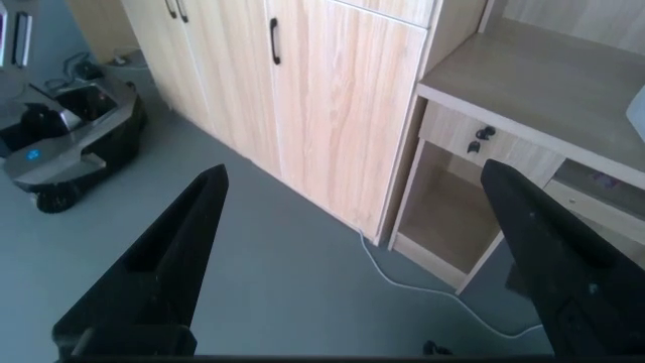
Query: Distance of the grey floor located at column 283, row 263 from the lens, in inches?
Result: 39.7 inches from the camera.
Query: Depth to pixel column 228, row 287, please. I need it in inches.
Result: It's 37.8 inches away.
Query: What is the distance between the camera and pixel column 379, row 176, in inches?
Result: About 33.0 inches from the camera.
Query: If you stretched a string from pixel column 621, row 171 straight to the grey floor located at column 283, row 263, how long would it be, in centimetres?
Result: 80.3 centimetres
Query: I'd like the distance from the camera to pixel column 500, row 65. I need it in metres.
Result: Its depth is about 0.671 metres.
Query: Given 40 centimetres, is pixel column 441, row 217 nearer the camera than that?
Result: no
